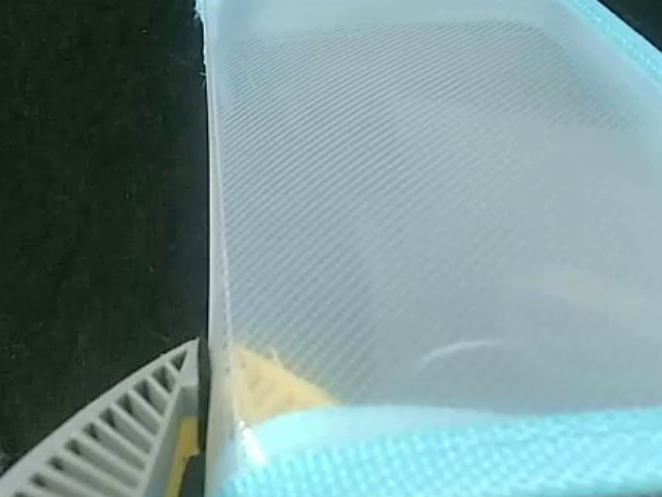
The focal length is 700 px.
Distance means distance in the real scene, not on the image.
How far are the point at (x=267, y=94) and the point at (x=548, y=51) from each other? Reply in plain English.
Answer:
From the point at (x=267, y=94) to the point at (x=548, y=51) it is 3.9 in.
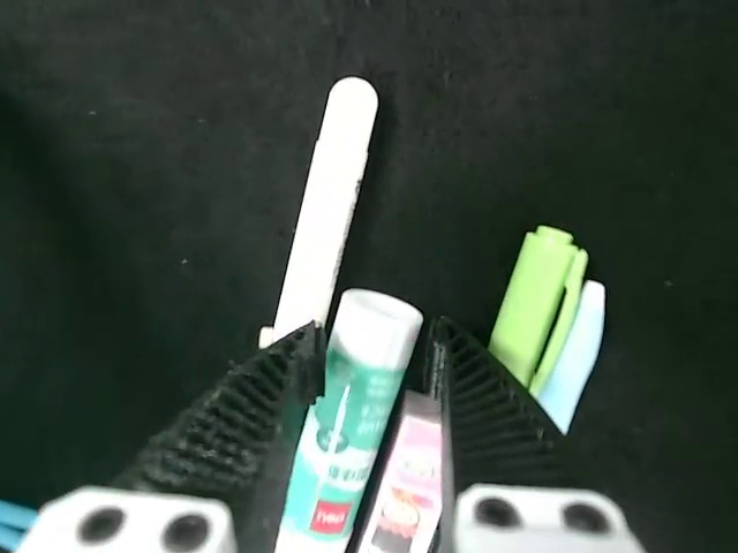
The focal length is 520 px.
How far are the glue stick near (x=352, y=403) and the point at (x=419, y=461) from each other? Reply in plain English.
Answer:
From the glue stick near (x=352, y=403) to the point at (x=419, y=461) it is 0.9 in.
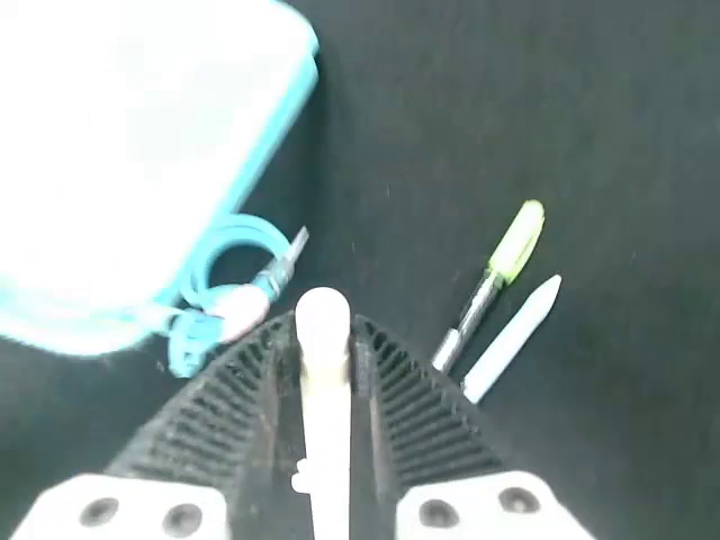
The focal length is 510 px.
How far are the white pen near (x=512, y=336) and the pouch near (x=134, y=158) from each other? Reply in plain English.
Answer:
From the white pen near (x=512, y=336) to the pouch near (x=134, y=158) it is 9.0 in.
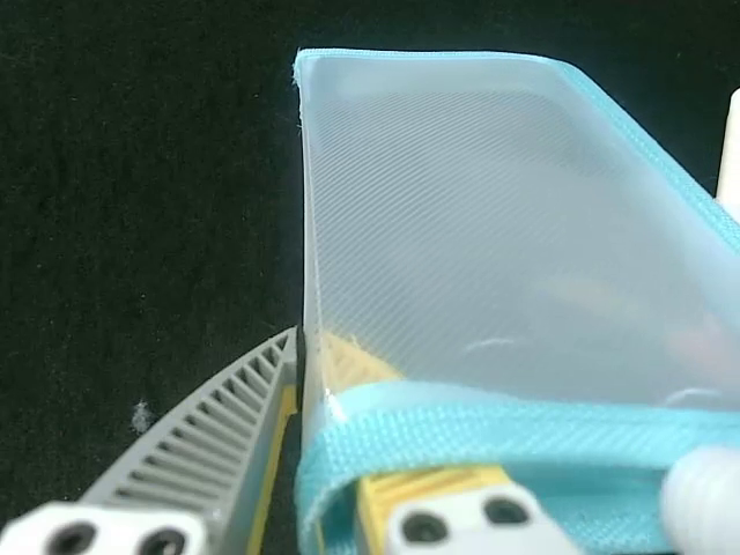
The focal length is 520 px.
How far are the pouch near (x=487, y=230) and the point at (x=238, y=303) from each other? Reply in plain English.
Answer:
From the pouch near (x=487, y=230) to the point at (x=238, y=303) it is 4.4 in.
